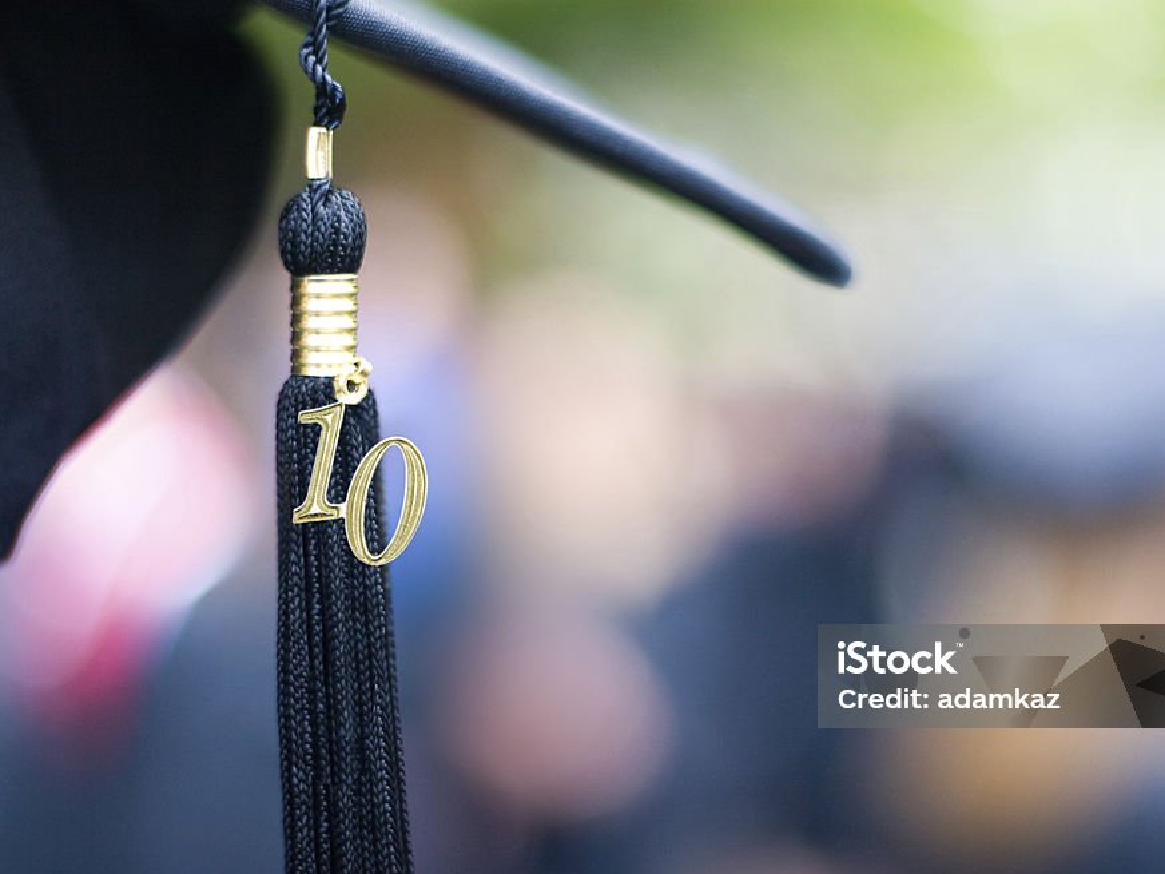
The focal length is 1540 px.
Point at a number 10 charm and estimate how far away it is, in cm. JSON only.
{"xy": [361, 488], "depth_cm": 23.9}
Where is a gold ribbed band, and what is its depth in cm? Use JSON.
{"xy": [323, 325], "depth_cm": 24.2}
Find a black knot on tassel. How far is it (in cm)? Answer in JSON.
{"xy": [323, 231], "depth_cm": 24.0}
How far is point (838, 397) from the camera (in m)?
0.306
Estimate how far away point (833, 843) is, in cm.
31.1
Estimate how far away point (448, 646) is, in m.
0.308
